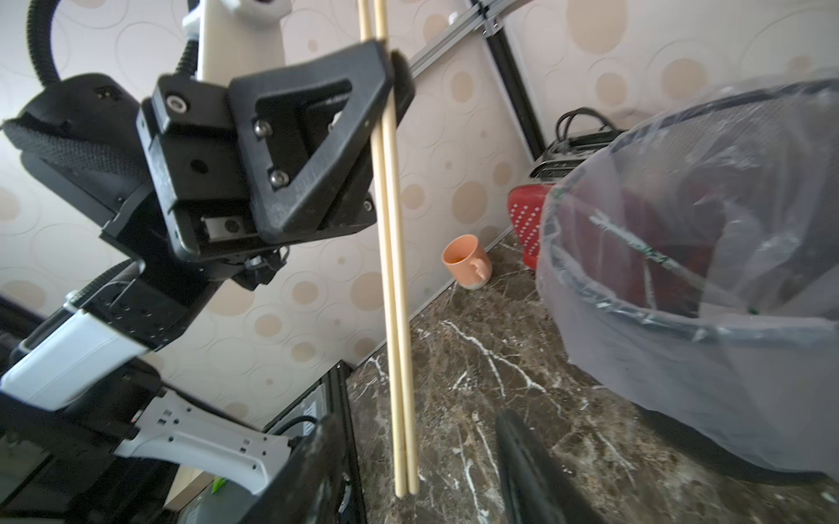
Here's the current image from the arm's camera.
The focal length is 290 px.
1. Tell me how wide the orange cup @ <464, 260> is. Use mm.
86 millimetres wide.
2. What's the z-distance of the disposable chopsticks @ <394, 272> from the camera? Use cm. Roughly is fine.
Depth: 11 centimetres.
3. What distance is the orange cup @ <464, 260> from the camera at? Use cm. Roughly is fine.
Depth: 62 centimetres.
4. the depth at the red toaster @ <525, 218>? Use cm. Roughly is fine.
It's 52 centimetres away.
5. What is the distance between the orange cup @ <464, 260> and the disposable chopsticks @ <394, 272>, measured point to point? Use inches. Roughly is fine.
About 20 inches, straight-line.
